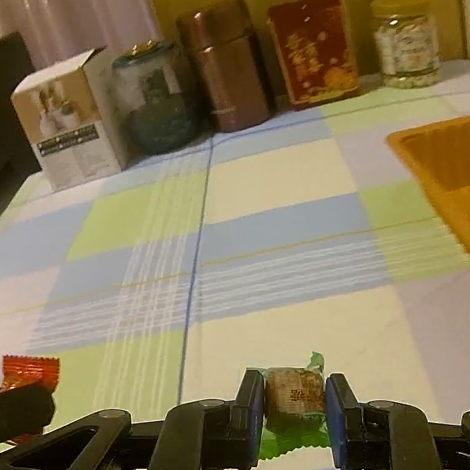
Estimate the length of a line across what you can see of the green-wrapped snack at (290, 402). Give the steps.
Physical span: about 2.5 cm
Edges: (287, 367), (294, 448)
Apparent span = sqrt((294 - 287)^2 + (448 - 367)^2) = 81 px
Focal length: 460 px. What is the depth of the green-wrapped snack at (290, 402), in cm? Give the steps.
Depth = focal length * physical span / apparent span = 460 * 2.5 / 81 = 14.2 cm
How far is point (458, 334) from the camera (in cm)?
30.5
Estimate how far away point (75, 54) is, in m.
1.355
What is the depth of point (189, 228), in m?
0.500
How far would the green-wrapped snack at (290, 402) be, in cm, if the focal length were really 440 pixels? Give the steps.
Depth = focal length * physical span / apparent span = 440 * 2.5 / 81 = 13.6 cm
